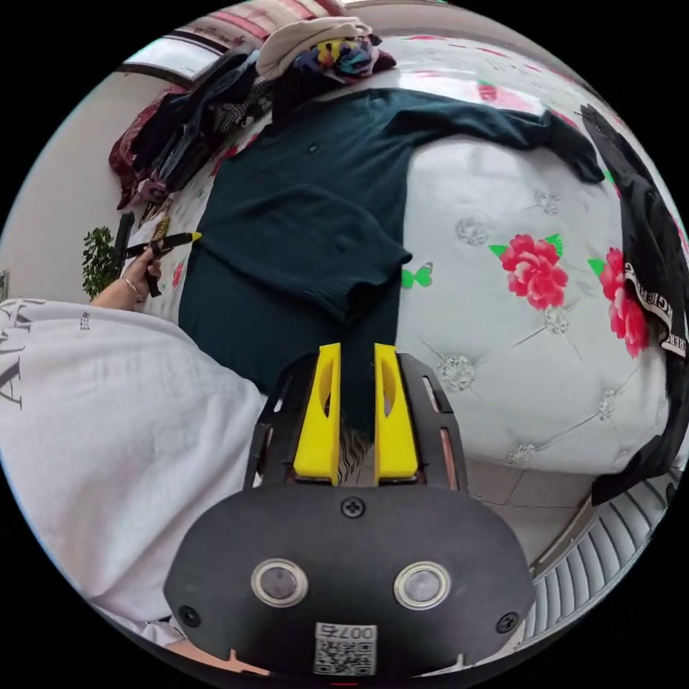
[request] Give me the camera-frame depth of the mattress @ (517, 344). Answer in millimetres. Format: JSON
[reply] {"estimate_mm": 145}
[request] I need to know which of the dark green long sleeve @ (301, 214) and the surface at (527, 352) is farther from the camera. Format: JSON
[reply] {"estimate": "dark green long sleeve @ (301, 214)"}
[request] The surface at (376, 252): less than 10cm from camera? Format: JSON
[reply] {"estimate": false}
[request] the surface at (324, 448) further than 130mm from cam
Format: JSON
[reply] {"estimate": false}
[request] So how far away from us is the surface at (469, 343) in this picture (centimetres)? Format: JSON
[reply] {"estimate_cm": 16.4}
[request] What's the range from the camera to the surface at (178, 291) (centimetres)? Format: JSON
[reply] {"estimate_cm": 43.1}
